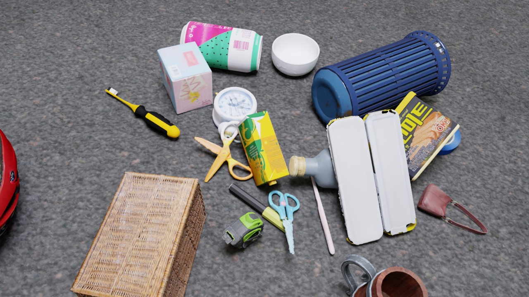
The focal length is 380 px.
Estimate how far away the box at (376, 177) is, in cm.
62.1
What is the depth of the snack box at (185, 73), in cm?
74.5
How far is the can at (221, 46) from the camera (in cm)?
81.1
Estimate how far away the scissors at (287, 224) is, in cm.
61.1
